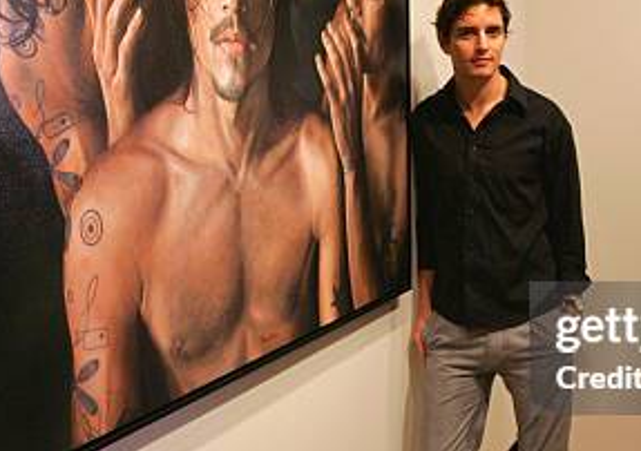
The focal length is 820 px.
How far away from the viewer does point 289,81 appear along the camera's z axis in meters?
1.62

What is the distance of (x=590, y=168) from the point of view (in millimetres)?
2866

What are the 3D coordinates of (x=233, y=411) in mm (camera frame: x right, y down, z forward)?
(-163, 358, 1616)

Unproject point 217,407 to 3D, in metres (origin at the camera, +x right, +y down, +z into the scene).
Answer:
(-0.19, 0.34, 1.57)

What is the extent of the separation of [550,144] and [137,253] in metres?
1.15

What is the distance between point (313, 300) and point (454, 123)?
622 millimetres

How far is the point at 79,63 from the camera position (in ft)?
3.89

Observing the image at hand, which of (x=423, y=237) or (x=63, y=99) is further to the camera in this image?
(x=423, y=237)

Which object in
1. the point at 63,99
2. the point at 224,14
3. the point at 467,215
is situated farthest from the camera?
the point at 467,215

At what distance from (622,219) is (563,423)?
103cm

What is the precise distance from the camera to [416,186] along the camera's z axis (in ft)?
7.12

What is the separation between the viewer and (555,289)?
2.10 m

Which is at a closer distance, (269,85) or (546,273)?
(269,85)

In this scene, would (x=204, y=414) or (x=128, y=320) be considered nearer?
(x=128, y=320)

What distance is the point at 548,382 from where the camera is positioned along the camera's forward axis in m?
2.08

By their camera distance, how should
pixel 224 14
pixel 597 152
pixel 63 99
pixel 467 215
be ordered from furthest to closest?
pixel 597 152 > pixel 467 215 > pixel 224 14 > pixel 63 99

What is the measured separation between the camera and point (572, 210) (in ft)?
6.86

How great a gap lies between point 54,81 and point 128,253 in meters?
0.29

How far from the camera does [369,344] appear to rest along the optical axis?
6.79ft

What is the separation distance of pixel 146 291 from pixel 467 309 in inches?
38.7

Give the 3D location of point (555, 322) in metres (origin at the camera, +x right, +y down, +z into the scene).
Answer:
(0.62, 0.26, 2.11)

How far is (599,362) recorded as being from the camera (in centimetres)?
295

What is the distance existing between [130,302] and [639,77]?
209cm
